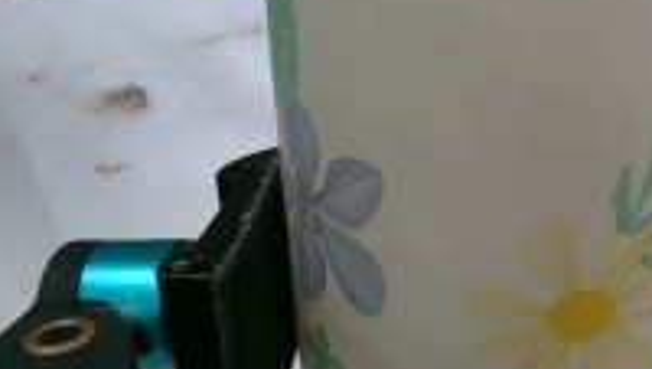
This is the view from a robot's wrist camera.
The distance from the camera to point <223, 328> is seventy-six millimetres.
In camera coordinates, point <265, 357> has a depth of eighty-six millimetres.
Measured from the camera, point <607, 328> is sixty-eight millimetres away.
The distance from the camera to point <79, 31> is three hundred eighty-five millimetres.
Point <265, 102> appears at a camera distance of three hundred two millimetres.
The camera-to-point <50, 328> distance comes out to seventy-four millimetres.
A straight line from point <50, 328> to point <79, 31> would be three hundred thirty-six millimetres long.
